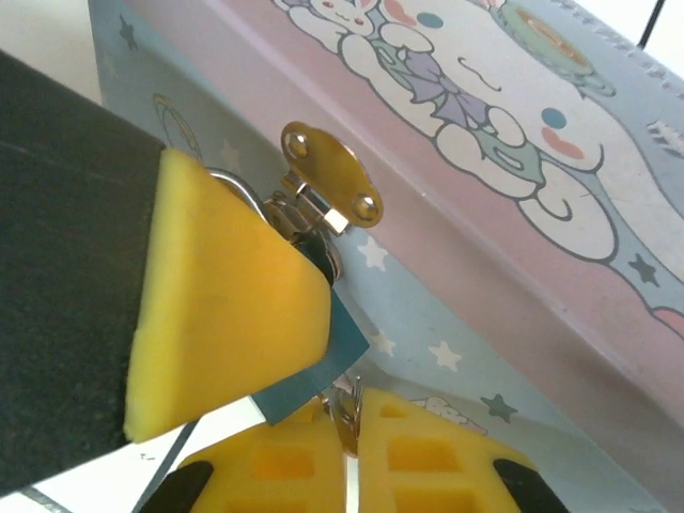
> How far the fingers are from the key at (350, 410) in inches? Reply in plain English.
The gap from the gripper tips to the key at (350, 410) is around 0.5 inches.
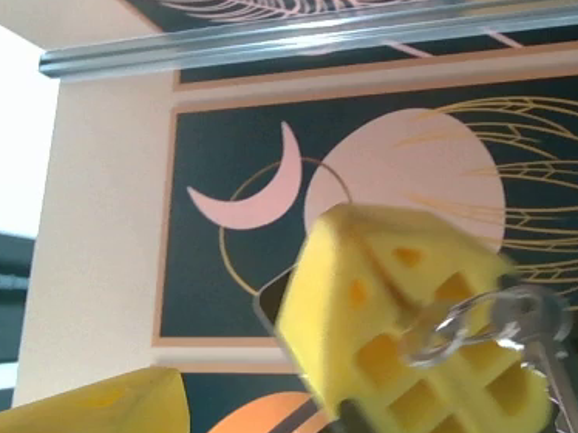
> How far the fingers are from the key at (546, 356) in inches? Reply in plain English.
The gap from the gripper tips to the key at (546, 356) is around 2.0 inches.
